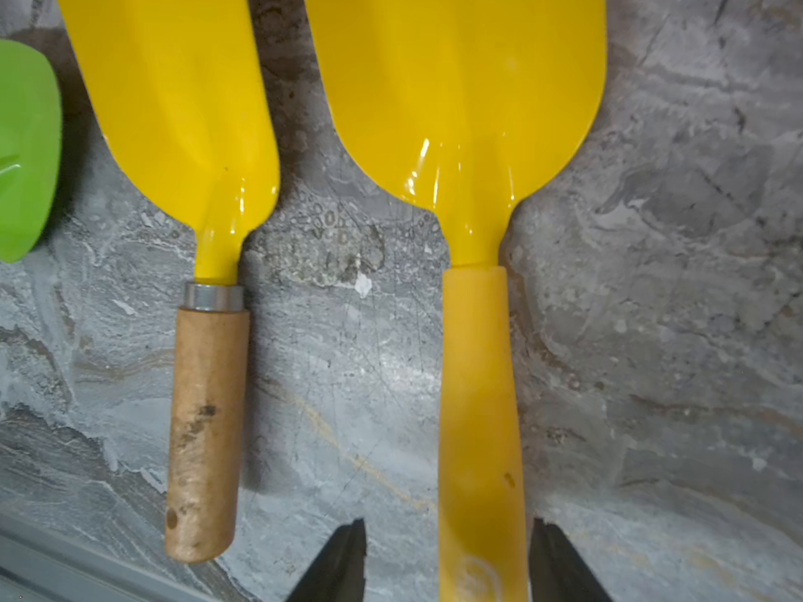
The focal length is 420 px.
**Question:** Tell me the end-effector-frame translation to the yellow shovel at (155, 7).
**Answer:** Go 9.1cm to the left, 10.8cm up and 8.8cm forward.

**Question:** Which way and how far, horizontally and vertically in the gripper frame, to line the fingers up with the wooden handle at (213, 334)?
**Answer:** To center the wooden handle at (213, 334) on the tool axis, the gripper moves 7.9cm to the left and 2.1cm up.

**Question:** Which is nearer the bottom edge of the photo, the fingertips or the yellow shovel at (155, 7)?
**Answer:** The fingertips are closer to the bottom edge than the yellow shovel at (155, 7).

